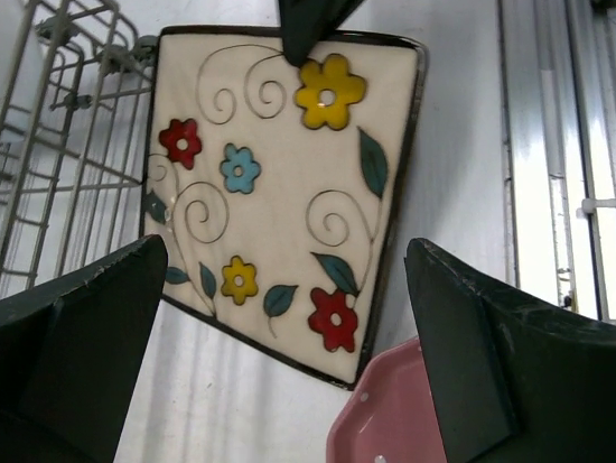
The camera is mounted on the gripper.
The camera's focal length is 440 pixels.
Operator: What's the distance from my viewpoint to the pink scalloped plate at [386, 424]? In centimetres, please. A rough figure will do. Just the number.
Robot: 25
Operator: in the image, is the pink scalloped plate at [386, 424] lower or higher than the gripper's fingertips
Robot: lower
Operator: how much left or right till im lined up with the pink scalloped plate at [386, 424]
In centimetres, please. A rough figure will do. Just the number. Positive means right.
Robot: 6
